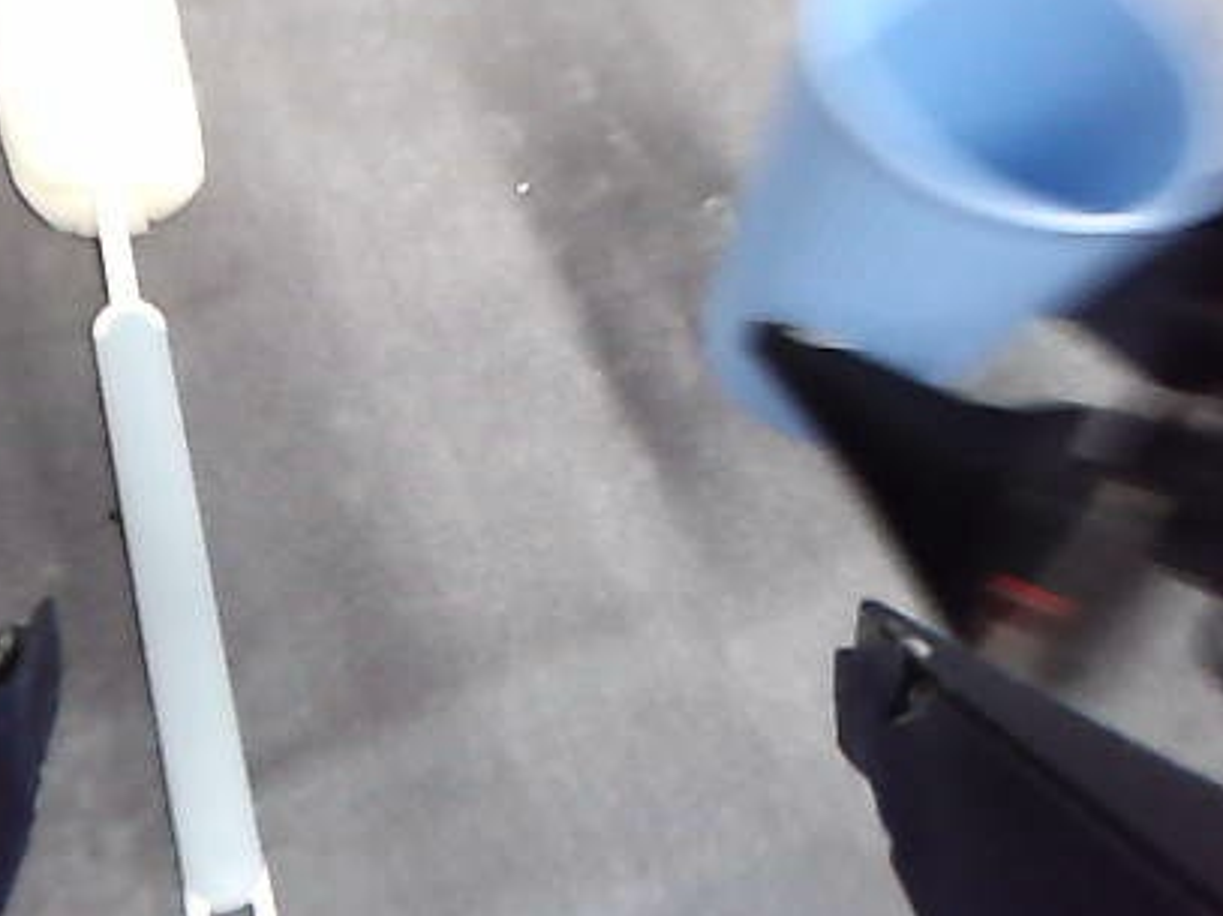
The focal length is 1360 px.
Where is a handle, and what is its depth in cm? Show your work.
Pixel: (208, 794)
Edges: (144, 643), (221, 630)
Span in pixels = sqrt((221 - 144)^2 + (643 - 630)^2) = 78 px
Actual span ≈ 1.9 cm
Distance from the camera = focal length * actual span / span in pixels = 1360 * 1.9 / 78 = 33.1 cm
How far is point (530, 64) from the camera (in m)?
0.481
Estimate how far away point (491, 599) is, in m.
0.377
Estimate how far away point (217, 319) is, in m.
0.396
